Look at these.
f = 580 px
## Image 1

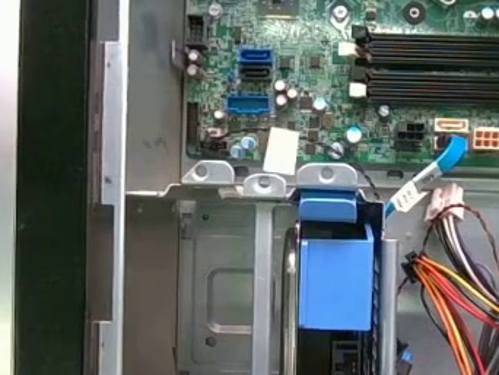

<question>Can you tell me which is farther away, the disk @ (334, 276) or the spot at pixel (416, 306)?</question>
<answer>the spot at pixel (416, 306)</answer>
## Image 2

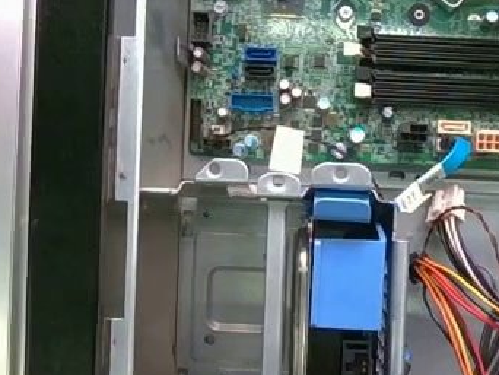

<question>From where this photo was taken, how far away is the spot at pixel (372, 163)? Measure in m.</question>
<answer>around 0.301 meters</answer>
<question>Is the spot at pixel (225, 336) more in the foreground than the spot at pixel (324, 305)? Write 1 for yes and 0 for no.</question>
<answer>0</answer>
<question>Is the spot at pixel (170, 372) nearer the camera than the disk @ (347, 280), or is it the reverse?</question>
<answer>the disk @ (347, 280)</answer>
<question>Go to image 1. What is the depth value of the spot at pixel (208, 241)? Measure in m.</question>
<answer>around 0.324 meters</answer>
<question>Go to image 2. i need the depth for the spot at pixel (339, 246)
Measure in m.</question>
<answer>around 0.164 meters</answer>
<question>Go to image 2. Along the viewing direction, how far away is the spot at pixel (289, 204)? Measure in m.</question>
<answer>around 0.170 meters</answer>
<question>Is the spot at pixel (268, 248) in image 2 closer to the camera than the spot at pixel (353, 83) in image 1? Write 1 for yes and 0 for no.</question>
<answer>1</answer>
